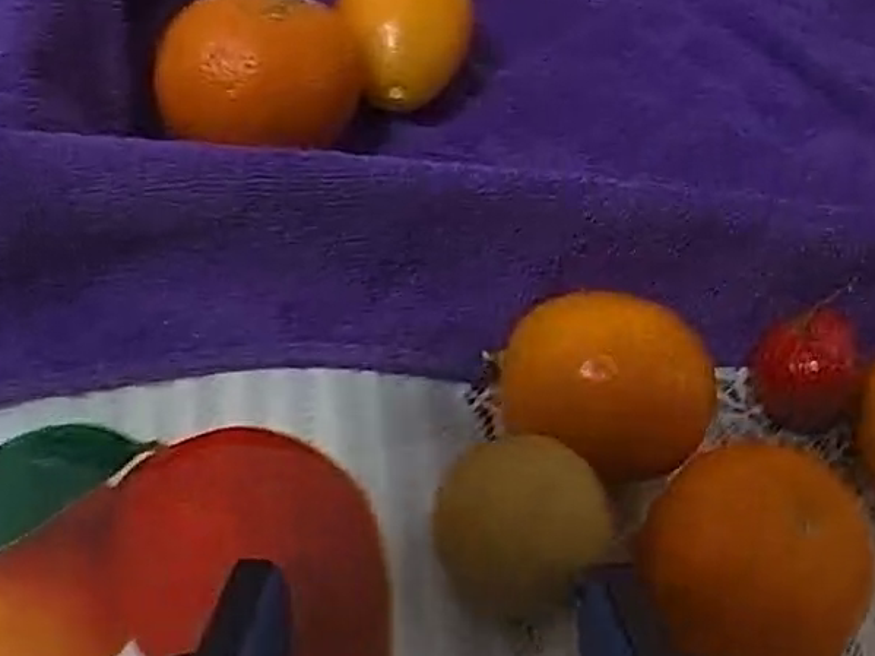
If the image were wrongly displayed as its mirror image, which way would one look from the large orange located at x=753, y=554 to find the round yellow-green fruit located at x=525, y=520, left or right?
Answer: right
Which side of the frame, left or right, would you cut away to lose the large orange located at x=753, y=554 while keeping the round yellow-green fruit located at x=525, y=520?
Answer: right
